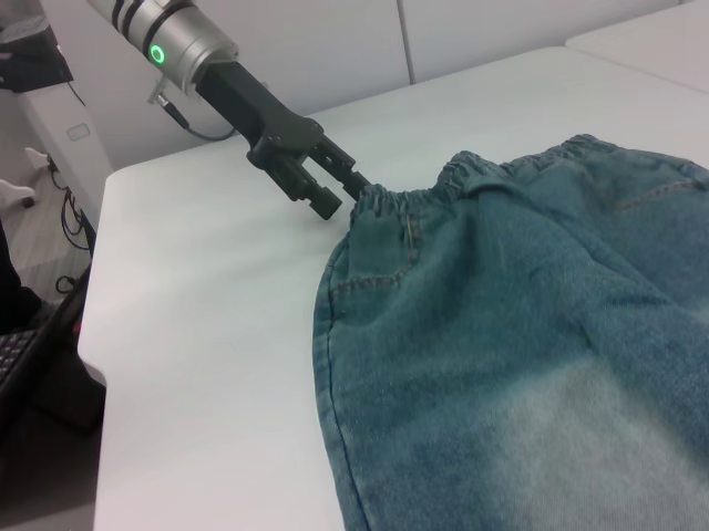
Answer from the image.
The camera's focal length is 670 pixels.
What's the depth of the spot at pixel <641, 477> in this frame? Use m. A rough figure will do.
0.28 meters
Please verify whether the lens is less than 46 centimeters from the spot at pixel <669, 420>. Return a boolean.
true
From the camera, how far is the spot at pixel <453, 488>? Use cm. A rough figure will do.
30 centimeters
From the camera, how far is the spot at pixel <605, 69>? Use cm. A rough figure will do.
75 centimeters
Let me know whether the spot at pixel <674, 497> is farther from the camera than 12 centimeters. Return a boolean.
true
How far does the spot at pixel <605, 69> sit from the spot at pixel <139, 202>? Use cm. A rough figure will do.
53 centimeters
